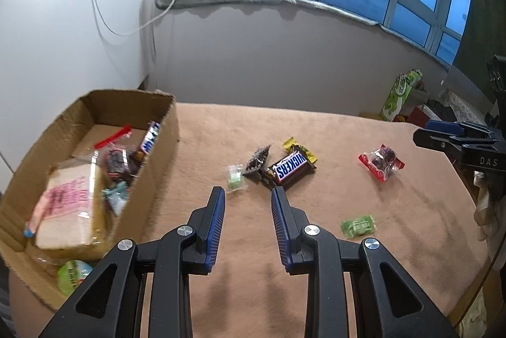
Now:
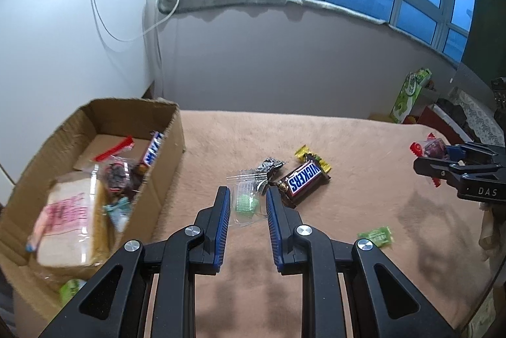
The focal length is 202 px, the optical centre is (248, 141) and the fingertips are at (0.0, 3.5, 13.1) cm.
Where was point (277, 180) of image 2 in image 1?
[265, 167]
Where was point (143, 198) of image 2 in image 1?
[140, 183]
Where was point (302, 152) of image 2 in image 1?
[289, 143]
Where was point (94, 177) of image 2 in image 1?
[94, 162]
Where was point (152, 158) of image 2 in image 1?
[149, 145]
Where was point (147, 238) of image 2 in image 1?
[143, 221]
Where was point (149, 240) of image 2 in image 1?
[145, 225]
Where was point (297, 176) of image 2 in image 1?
[284, 164]
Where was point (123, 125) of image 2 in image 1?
[121, 115]
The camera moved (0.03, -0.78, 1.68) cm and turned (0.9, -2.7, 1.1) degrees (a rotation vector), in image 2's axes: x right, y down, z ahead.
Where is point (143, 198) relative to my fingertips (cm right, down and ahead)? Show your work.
Match in image 1: (140, 183)
Lens distortion: too large to triangulate
Estimated depth ≈ 13.8 cm
Right of the camera ≈ -8.2 cm
Down from the camera ≈ 4.5 cm
From the fingertips = (right, down, depth) - fingertips = (-8.2, 4.5, 13.8) - (0.0, 3.5, 13.1) = (-8.2, 1.0, 0.7) cm
Between the fingers? no
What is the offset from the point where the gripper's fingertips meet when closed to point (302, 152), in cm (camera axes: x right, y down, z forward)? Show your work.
Match in image 1: (289, 143)
Lens distortion: small
With the camera's turn undone = (289, 143) rotated by (-0.9, 2.7, -1.1) degrees = (299, 145)
Shift in y = 145 - 152 = -7 px, too small to triangulate
Estimated depth ≈ 25.5 cm
Right of the camera ≈ 7.0 cm
Down from the camera ≈ 1.5 cm
From the fingertips = (right, down, depth) - fingertips = (7.0, 1.5, 25.5) - (0.0, 3.5, 13.1) = (7.0, -2.0, 12.4) cm
Between the fingers? no
